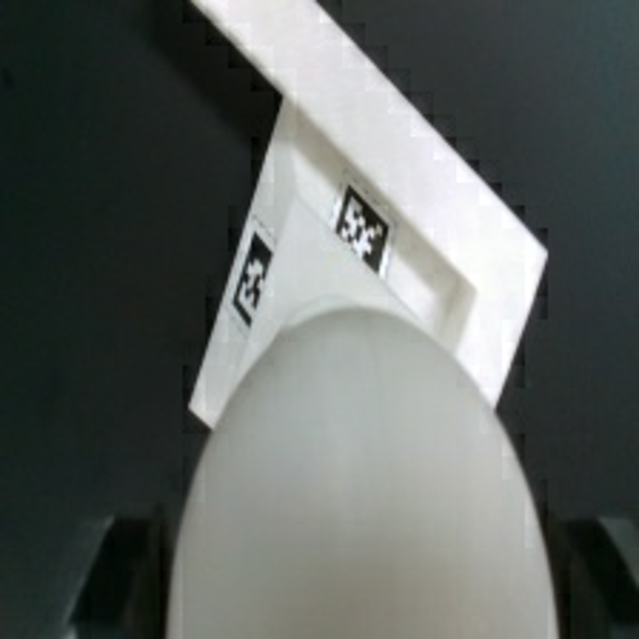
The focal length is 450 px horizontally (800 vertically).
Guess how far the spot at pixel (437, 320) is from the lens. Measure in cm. Approximately 19.3 centimetres.
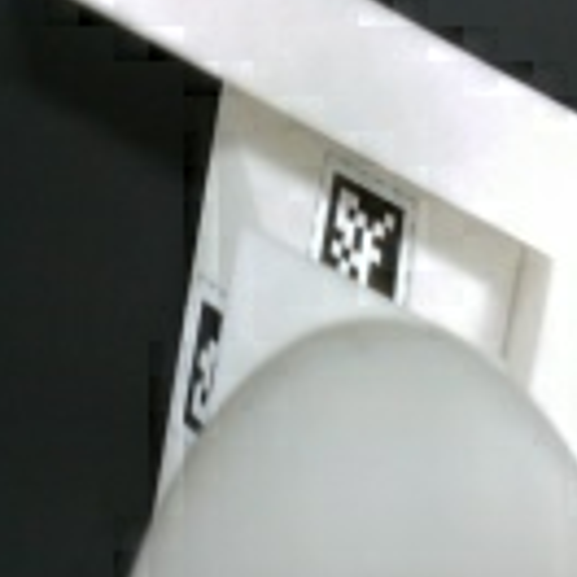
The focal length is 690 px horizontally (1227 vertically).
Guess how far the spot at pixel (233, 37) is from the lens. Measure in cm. Approximately 16.4 centimetres.
